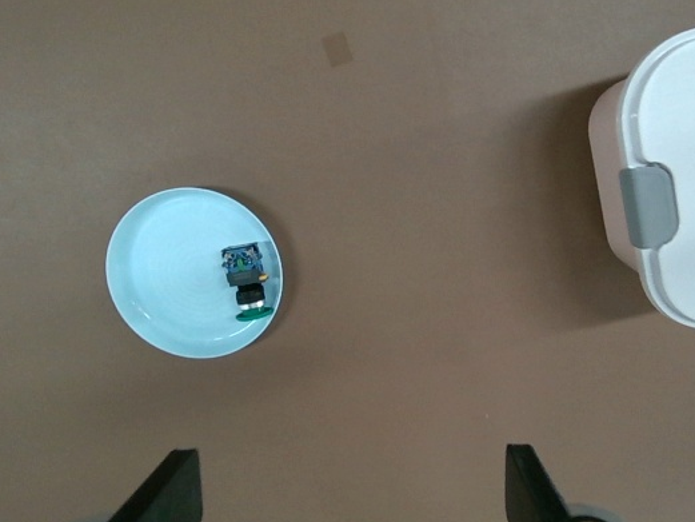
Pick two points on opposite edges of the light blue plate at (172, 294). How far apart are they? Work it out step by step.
Physical size ≈ 18.2 cm
Opposite edges: (194, 188), (194, 357)
Apparent size = 357 - 188 = 169 px
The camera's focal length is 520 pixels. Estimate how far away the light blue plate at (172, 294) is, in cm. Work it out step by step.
Distance = focal length * physical size / apparent size = 520 * 18.2 / 169 = 56.0 cm
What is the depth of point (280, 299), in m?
0.560
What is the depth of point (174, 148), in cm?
53.1
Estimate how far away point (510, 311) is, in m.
0.574
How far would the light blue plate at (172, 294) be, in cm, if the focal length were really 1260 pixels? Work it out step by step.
Distance = focal length * physical size / apparent size = 1260 * 18.2 / 169 = 135.7 cm
